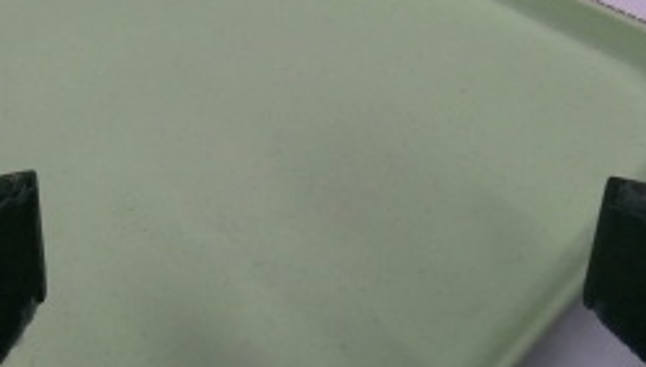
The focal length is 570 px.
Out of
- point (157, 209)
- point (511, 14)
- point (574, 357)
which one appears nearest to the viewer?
point (574, 357)

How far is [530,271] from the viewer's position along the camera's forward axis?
0.489ft

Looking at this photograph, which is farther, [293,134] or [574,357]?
[293,134]

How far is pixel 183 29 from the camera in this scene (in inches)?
8.09

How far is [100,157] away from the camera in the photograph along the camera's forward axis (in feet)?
0.56

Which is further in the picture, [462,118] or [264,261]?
[462,118]

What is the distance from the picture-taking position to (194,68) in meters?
0.19

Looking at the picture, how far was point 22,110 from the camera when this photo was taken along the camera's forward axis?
0.601 ft

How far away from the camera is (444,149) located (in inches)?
6.77

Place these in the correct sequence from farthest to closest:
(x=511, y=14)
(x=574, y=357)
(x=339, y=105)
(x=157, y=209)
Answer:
(x=511, y=14)
(x=339, y=105)
(x=157, y=209)
(x=574, y=357)

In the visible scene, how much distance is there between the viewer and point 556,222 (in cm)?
15.7

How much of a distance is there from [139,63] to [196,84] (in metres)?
0.03

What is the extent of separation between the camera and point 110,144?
17.4cm

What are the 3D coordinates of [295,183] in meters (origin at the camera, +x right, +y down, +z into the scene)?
(-0.008, 0.000, 0.165)

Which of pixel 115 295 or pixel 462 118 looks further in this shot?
pixel 462 118

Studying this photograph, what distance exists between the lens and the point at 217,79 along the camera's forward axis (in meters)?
0.19

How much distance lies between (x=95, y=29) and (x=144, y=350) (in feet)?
0.43

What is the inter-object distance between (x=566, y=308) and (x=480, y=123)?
0.06 m

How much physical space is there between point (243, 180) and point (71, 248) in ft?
0.17

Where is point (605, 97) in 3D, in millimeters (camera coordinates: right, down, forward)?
(86, -27, 183)

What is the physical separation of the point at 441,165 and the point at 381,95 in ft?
0.10

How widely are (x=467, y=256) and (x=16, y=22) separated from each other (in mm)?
189

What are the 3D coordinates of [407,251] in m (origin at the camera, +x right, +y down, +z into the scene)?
(0.021, 0.017, 0.153)
